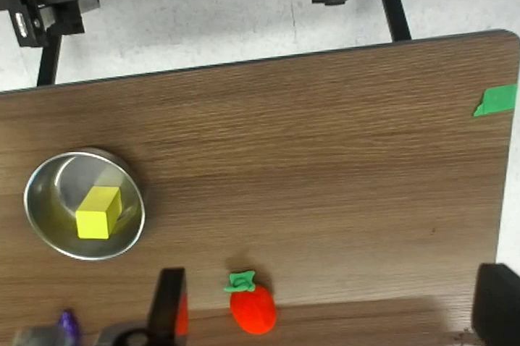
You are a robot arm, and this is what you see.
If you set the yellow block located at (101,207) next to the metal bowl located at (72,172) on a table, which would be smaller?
The yellow block
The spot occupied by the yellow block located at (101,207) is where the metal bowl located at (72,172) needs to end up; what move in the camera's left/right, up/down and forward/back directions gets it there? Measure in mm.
Right: 39 mm, down: 38 mm, back: 32 mm
